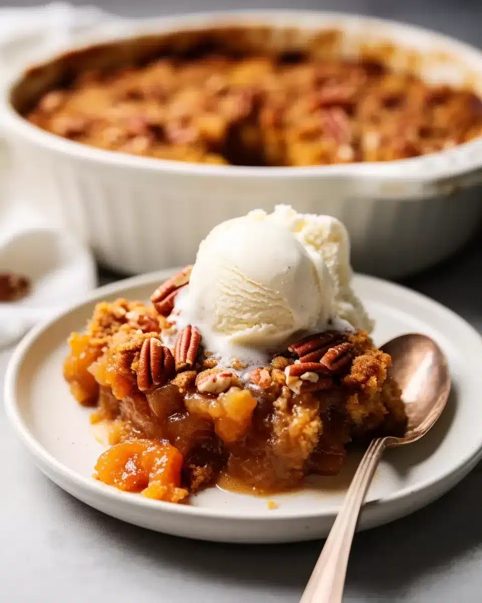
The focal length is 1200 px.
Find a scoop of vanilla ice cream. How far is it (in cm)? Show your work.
Location: (255, 286)
Edge pixels: (178, 295), (332, 283)
Size in pixels = sqrt((332 - 178)^2 + (295 - 283)^2) = 154 px
Actual size: about 5.6 cm
Distance from the camera = focal length * actual size / size in pixels = 1200 * 5.6 / 154 = 43.6 cm
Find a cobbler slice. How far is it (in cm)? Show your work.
Location: (223, 403)
Edge pixels: (71, 389), (403, 418)
Size in pixels = sqrt((403 - 71)^2 + (418 - 389)^2) = 333 px
Actual size: about 11.8 cm
Distance from the camera = focal length * actual size / size in pixels = 1200 * 11.8 / 333 = 42.5 cm
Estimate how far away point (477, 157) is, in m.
0.55
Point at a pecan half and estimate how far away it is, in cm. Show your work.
Location: (315, 345)
Edge pixels: (293, 353), (343, 334)
Size in pixels = sqrt((343 - 293)^2 + (353 - 334)^2) = 53 px
Actual size: about 1.9 cm
Distance from the camera = focal length * actual size / size in pixels = 1200 * 1.9 / 53 = 43.0 cm
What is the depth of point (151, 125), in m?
0.61
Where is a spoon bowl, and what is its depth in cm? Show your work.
Location: (418, 382)
Edge pixels: (415, 332), (419, 437)
Size in pixels = sqrt((419 - 415)^2 + (437 - 332)^2) = 105 px
Actual size: about 4.0 cm
Distance from the camera = focal length * actual size / size in pixels = 1200 * 4.0 / 105 = 45.7 cm
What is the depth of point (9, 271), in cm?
58.5
